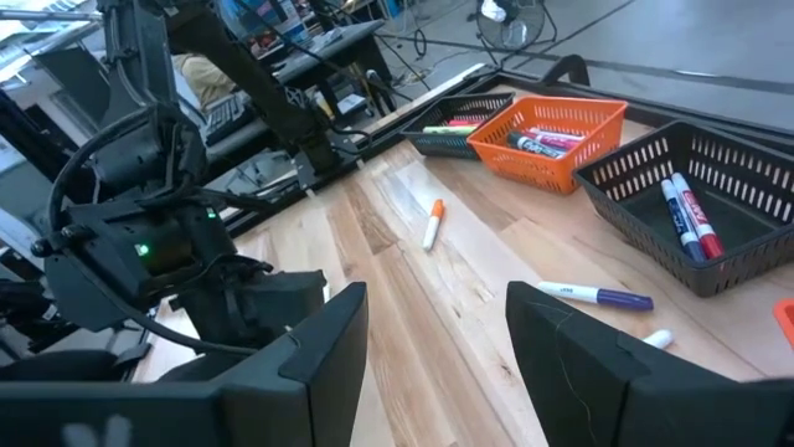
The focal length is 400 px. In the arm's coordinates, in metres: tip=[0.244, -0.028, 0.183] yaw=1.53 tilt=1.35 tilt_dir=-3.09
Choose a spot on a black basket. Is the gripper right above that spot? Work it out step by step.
Black basket: at (707, 204)
Going straight down, the gripper lands: below the picture
Offset right in the picture ≈ 0.195 m
Offset up in the picture ≈ 0.213 m
Picture right, in the arm's axes = (cos(yaw), sin(yaw)) = (cos(1.53), sin(1.53)) = (0.041, 0.999)
Picture up, in the arm's axes = (-sin(yaw), cos(yaw)) = (-0.999, 0.041)
Move = offset right · picture right + offset up · picture up = 0.195 · (0.041, 0.999) + 0.213 · (-0.999, 0.041) = (-0.205, 0.204) m
Goal = tip + move = (0.244, -0.028) + (-0.205, 0.204) = (0.039, 0.176) m
Distance to move = √((-0.205)² + 0.204²) = 0.289 m
Lined up (within 0.02 m)? 0.289 ≥ 0.02, so no
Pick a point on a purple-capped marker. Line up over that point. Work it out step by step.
Purple-capped marker: at (601, 296)
Going straight down, the gripper lands: below the picture
Offset right in the picture ≈ 0.080 m
Offset up in the picture ≈ 0.145 m
Picture right, in the arm's axes = (cos(yaw), sin(yaw)) = (cos(1.53), sin(1.53)) = (0.041, 0.999)
Picture up, in the arm's axes = (-sin(yaw), cos(yaw)) = (-0.999, 0.041)
Move = offset right · picture right + offset up · picture up = 0.080 · (0.041, 0.999) + 0.145 · (-0.999, 0.041) = (-0.142, 0.086) m
Goal = tip + move = (0.244, -0.028) + (-0.142, 0.086) = (0.102, 0.058) m
Distance to move = √((-0.142)² + 0.086²) = 0.166 m
Lined up to begin with (within 0.02 m)? 0.166 ≥ 0.02, so no
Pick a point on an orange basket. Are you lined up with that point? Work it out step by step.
Orange basket: at (553, 134)
Going straight down, the gripper lands: below the picture
Offset right in the picture ≈ 0.123 m
Offset up in the picture ≈ 0.392 m
Picture right, in the arm's axes = (cos(yaw), sin(yaw)) = (cos(1.53), sin(1.53)) = (0.041, 0.999)
Picture up, in the arm's axes = (-sin(yaw), cos(yaw)) = (-0.999, 0.041)
Move = offset right · picture right + offset up · picture up = 0.123 · (0.041, 0.999) + 0.392 · (-0.999, 0.041) = (-0.387, 0.139) m
Goal = tip + move = (0.244, -0.028) + (-0.387, 0.139) = (-0.143, 0.111) m
Distance to move = √((-0.387)² + 0.139²) = 0.411 m
Lined up (within 0.02 m)? 0.411 ≥ 0.02, so no
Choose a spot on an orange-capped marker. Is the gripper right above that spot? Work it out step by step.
Orange-capped marker: at (433, 224)
Going straight down, the gripper lands: below the picture
Offset right in the picture ≈ -0.047 m
Offset up in the picture ≈ 0.322 m
Picture right, in the arm's axes = (cos(yaw), sin(yaw)) = (cos(1.53), sin(1.53)) = (0.041, 0.999)
Picture up, in the arm's axes = (-sin(yaw), cos(yaw)) = (-0.999, 0.041)
Move = offset right · picture right + offset up · picture up = -0.047 · (0.041, 0.999) + 0.322 · (-0.999, 0.041) = (-0.324, -0.034) m
Goal = tip + move = (0.244, -0.028) + (-0.324, -0.034) = (-0.080, -0.062) m
Distance to move = √((-0.324)² + (-0.034)²) = 0.326 m
Lined up (within 0.02 m)? 0.326 ≥ 0.02, so no
